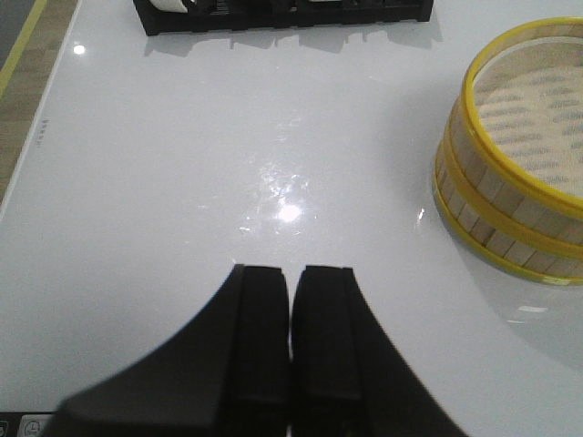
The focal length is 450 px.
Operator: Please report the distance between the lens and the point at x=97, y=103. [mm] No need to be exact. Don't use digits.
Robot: five hundred eighty-two millimetres
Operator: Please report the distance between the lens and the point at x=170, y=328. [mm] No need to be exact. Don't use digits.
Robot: four hundred seventeen millimetres
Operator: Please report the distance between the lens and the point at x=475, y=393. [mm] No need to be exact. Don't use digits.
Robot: three hundred seventy-four millimetres
